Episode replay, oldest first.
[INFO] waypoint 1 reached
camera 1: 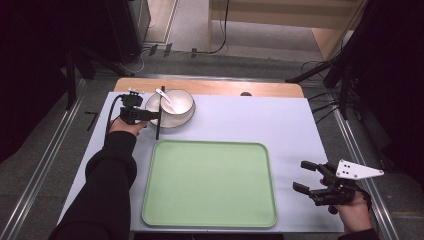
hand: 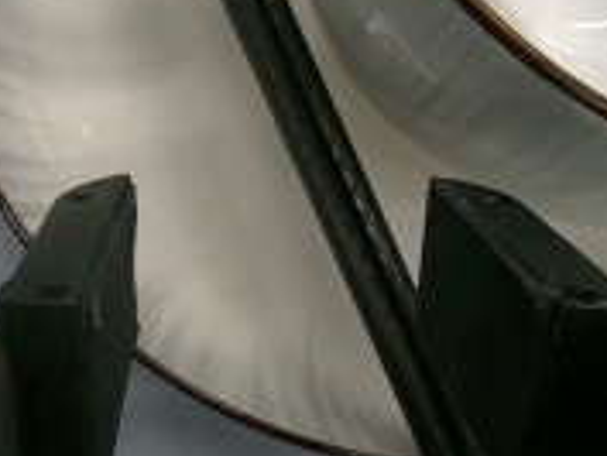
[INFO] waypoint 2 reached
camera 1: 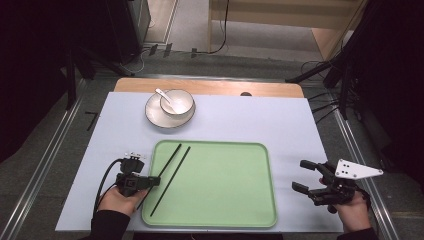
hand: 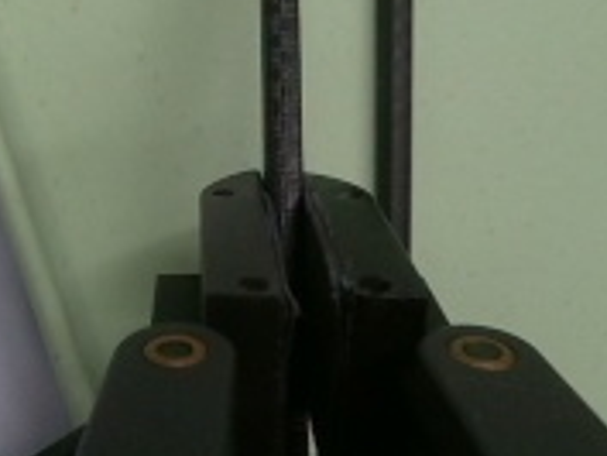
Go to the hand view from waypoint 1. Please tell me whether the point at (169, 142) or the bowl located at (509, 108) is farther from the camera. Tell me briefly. Looks like the point at (169, 142).
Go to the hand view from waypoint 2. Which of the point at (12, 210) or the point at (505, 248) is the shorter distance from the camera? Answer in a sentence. It looks like the point at (12, 210) is nearer.
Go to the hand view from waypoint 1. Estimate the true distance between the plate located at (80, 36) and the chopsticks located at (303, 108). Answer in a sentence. That's roughly 69 mm.
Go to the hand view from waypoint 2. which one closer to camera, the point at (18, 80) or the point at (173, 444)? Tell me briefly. Should be the point at (173, 444).
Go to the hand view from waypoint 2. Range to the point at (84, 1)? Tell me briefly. 111 mm.
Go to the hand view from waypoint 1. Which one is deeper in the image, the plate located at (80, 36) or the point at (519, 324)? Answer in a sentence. The plate located at (80, 36) is further away.
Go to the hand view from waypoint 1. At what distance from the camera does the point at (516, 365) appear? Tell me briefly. Close to 80 mm.
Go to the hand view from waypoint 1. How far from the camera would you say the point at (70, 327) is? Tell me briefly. Around 71 mm.
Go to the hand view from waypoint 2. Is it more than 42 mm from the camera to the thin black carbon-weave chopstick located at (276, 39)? Yes.
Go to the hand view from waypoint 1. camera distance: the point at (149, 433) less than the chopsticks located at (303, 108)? No.
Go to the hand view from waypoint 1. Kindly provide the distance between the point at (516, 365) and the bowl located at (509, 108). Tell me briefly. Roughly 46 mm in a straight line.
